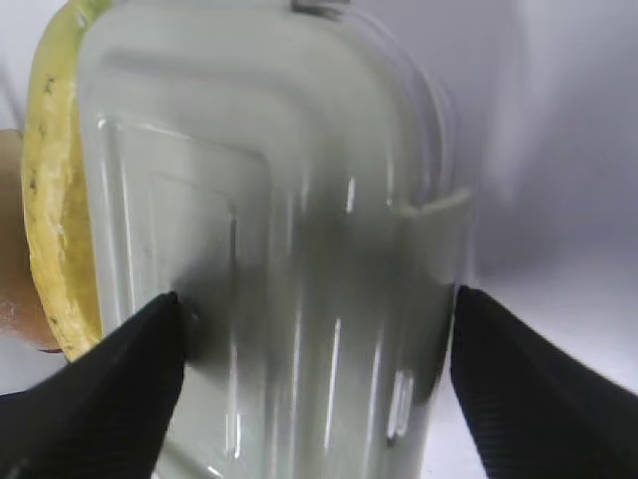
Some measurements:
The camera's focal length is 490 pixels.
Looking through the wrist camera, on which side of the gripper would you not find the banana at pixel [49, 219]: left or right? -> right
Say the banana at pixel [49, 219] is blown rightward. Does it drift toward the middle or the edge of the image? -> the middle
